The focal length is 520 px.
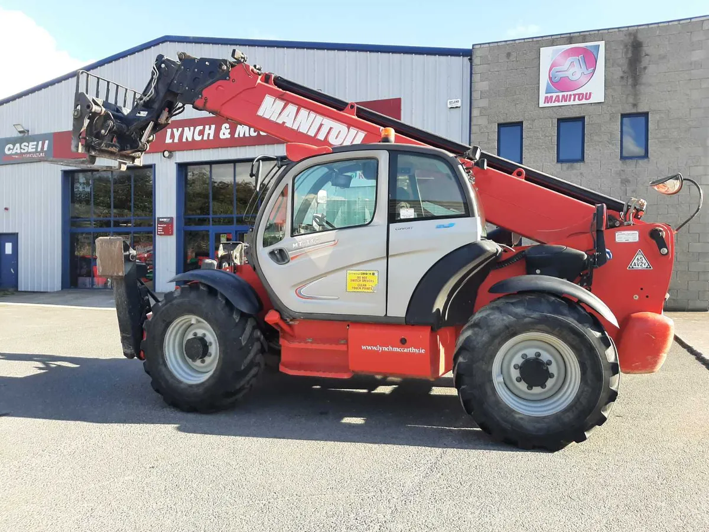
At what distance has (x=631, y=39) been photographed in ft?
44.0

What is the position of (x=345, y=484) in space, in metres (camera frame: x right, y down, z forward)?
(-0.06, 1.46, 3.47)

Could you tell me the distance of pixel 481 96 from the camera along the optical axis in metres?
14.6

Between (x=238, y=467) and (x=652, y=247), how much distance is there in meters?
3.88

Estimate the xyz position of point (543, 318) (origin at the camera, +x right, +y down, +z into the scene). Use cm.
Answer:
(151, 42, 413)

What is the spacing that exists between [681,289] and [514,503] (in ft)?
41.1

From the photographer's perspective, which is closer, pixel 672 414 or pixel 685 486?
pixel 685 486

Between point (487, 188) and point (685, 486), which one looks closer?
point (685, 486)

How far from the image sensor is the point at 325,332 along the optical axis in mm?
4969

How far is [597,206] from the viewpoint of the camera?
4781mm

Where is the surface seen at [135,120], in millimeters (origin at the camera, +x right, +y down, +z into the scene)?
(-2619, -1735, 6195)

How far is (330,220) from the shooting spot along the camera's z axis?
4824 millimetres

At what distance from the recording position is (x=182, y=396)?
16.5 ft

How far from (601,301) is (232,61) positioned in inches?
186

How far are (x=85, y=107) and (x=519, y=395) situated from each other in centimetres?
544

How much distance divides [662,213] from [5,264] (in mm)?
23017

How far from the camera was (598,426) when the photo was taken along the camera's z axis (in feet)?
14.6

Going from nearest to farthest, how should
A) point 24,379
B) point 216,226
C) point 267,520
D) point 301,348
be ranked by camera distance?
1. point 267,520
2. point 301,348
3. point 24,379
4. point 216,226

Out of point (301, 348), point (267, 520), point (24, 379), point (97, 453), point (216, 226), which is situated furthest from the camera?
point (216, 226)

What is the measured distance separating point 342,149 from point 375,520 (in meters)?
3.18

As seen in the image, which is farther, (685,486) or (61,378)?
(61,378)

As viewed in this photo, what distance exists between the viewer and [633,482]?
11.5ft

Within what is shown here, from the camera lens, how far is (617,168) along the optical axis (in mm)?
13492
